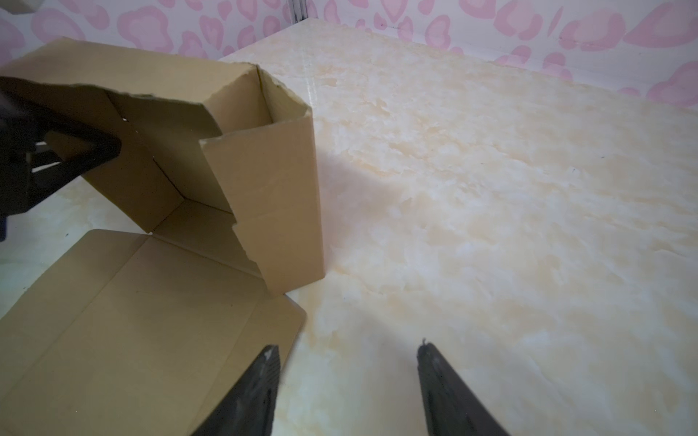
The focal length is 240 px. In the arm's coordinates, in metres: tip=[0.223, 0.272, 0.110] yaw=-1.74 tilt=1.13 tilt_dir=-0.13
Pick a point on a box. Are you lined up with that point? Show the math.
Box: at (136, 330)
Going straight down, the gripper lands at: (357, 389)
Error right in the image ≈ -0.187 m
Error up in the image ≈ 0.038 m
Image right, in the arm's axes = (cos(yaw), sin(yaw)) = (cos(-1.74), sin(-1.74)) = (-0.168, -0.986)
Image up, in the arm's axes = (-sin(yaw), cos(yaw)) = (0.986, -0.168)
Move = error right · image right + error up · image up = -0.187 · (-0.168, -0.986) + 0.038 · (0.986, -0.168) = (0.069, 0.178) m
New position = tip + move = (0.223, 0.272) + (0.069, 0.178) = (0.292, 0.450) m
Length of the move = √(0.069² + 0.178²) = 0.191 m
Lined up (within 0.02 m)? 0.191 ≥ 0.02, so no
